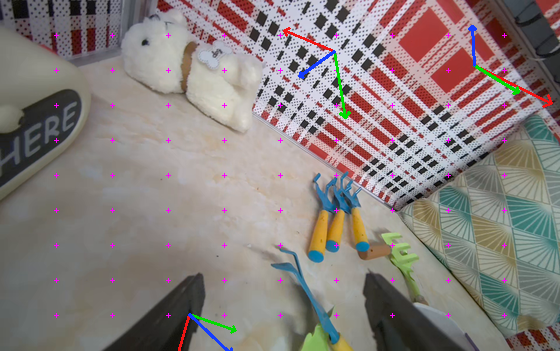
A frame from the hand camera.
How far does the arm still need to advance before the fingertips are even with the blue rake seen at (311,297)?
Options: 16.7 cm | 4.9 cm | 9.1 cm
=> 9.1 cm
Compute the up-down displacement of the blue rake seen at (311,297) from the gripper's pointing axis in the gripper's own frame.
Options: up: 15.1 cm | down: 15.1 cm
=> down: 15.1 cm
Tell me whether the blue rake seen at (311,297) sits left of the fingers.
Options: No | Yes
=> No
